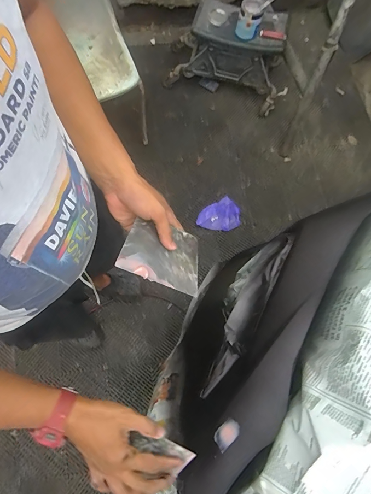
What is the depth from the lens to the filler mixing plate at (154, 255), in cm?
47.3
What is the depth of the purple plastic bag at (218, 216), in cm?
152.8
